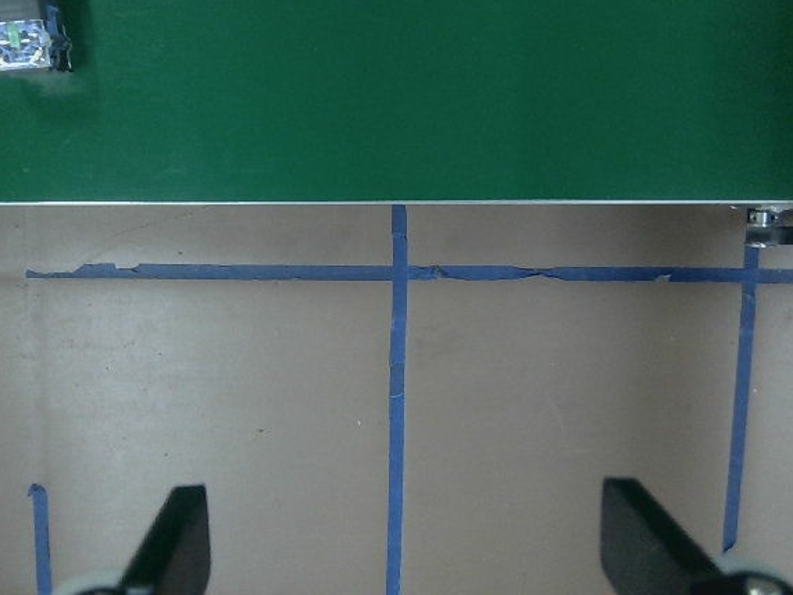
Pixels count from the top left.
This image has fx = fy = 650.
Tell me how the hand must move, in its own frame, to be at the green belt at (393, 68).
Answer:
right by 1.0 cm, up by 14.1 cm, forward by 21.0 cm
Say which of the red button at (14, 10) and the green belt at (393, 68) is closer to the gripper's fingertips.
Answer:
the green belt
